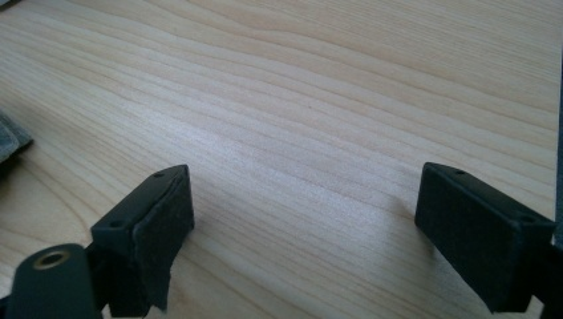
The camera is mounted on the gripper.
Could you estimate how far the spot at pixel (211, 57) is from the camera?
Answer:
~14.0 cm.
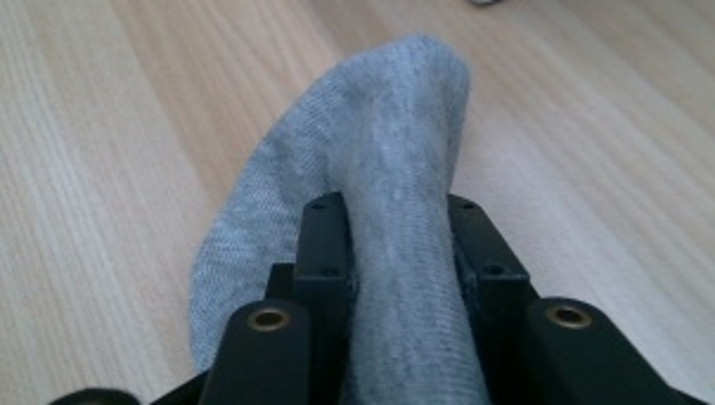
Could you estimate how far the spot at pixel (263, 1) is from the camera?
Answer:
~17.6 cm.
